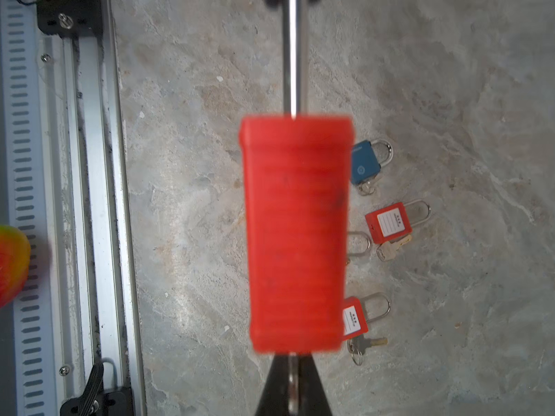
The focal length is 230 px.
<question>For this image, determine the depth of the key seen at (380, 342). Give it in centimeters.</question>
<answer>28.9 cm.</answer>
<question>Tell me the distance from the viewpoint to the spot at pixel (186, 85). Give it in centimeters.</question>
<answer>32.9 cm.</answer>
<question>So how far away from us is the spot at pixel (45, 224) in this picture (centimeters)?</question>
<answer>29.1 cm.</answer>
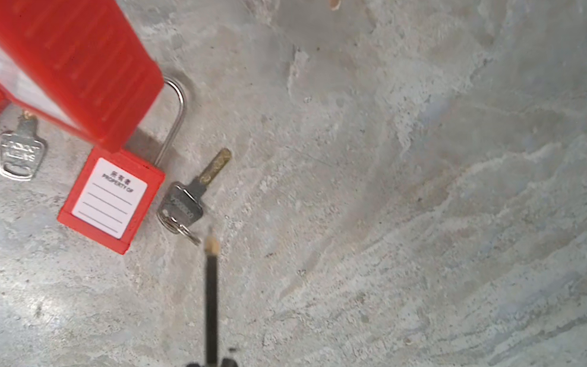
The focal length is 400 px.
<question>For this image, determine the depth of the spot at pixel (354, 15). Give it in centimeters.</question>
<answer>24.0 cm.</answer>
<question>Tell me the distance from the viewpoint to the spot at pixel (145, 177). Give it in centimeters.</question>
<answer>19.1 cm.</answer>
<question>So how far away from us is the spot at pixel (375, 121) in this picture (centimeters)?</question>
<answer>25.5 cm.</answer>
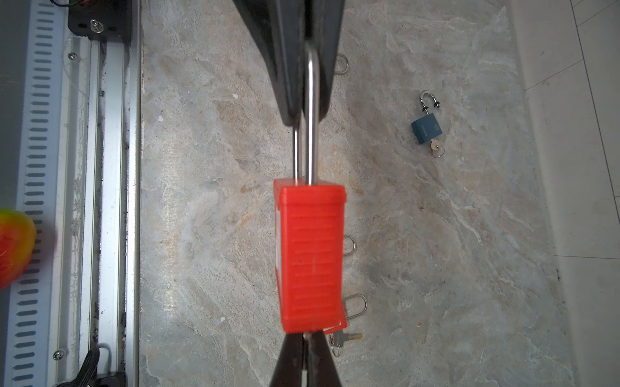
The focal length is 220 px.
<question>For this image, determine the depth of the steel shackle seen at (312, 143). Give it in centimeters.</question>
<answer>7.0 cm.</answer>
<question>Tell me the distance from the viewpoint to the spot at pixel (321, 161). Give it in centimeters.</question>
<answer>35.1 cm.</answer>
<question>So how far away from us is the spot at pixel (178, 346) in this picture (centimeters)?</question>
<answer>28.6 cm.</answer>
